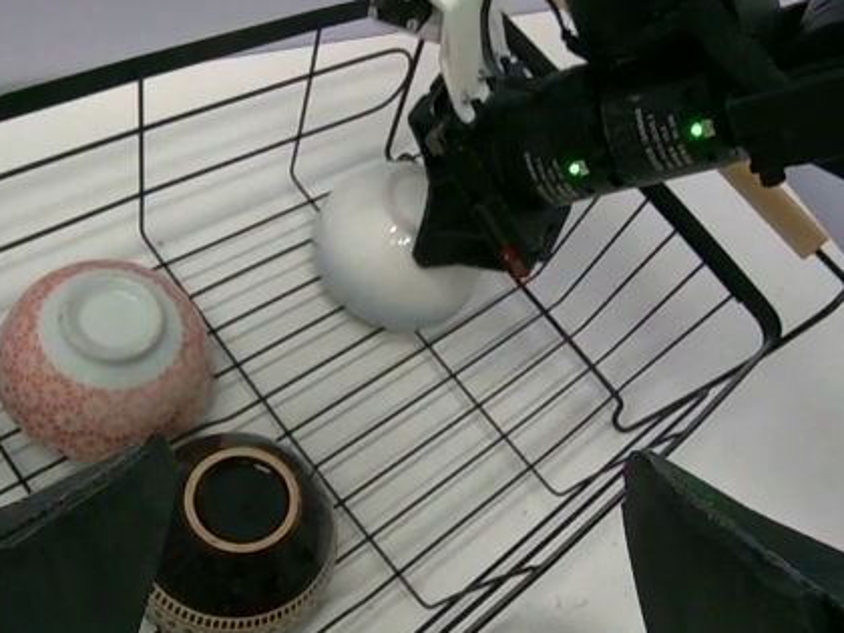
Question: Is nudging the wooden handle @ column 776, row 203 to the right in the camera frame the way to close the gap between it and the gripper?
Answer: No.

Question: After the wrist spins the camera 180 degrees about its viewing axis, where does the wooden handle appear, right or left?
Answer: Left.

